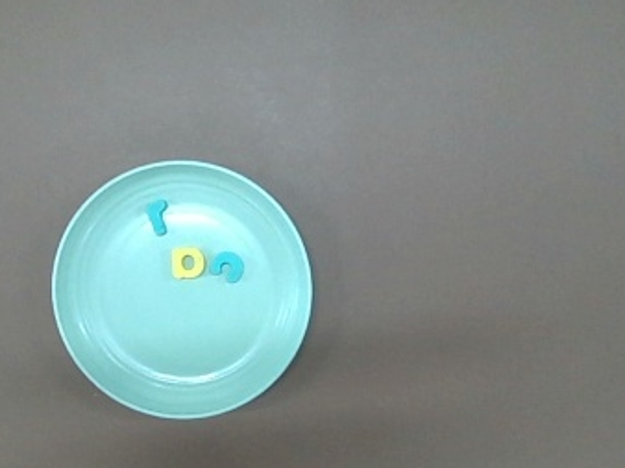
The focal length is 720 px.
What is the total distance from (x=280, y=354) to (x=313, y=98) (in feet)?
0.650

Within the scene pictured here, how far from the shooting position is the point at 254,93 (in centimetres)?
56.2

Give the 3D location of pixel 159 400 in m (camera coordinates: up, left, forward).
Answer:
(-0.131, 0.120, 0.545)

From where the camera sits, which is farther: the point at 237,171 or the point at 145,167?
the point at 237,171

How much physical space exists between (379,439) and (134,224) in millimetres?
261

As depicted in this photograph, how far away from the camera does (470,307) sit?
1.903ft

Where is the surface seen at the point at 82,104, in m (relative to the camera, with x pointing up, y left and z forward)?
(0.100, 0.179, 0.551)

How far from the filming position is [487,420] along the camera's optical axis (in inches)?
22.99

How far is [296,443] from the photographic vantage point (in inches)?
22.52

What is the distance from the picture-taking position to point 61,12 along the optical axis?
548 mm

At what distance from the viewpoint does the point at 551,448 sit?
0.589 meters

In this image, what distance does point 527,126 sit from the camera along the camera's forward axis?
0.579 metres

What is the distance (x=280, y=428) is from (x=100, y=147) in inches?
10.44

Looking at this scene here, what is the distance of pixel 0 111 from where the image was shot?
54.6 cm

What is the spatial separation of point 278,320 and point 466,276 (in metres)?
0.153

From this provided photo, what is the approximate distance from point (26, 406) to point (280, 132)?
300 mm

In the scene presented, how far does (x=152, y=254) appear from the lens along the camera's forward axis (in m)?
0.552

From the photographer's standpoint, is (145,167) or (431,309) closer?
(145,167)

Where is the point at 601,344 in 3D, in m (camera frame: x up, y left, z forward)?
(-0.090, -0.228, 0.589)

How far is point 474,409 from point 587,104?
25.2cm

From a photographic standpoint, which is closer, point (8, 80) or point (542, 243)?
point (8, 80)
